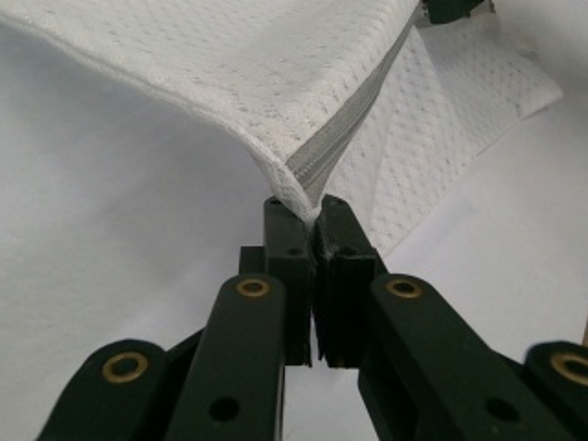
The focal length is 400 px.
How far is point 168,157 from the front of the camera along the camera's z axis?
0.458ft

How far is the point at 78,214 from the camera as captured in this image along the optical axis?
0.120m

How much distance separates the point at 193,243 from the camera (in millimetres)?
134

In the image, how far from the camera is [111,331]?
0.371ft

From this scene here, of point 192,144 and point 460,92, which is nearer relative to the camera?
point 192,144

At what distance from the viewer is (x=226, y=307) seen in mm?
69

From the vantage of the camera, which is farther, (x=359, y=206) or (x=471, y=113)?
(x=471, y=113)

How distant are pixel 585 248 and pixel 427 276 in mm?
126

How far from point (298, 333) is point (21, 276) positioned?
8.3 cm

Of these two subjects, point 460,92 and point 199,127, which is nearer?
point 199,127

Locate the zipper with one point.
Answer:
[351,111]

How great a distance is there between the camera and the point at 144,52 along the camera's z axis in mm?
128

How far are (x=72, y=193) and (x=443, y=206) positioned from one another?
0.162 meters

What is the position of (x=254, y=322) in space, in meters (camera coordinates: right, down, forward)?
(-0.007, 0.017, 0.065)

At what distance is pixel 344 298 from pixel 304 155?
0.048 metres

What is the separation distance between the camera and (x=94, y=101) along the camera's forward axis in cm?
13.4

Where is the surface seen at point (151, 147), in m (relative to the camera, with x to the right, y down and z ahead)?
(-0.051, -0.026, 0.138)

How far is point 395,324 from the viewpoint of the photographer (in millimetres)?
65
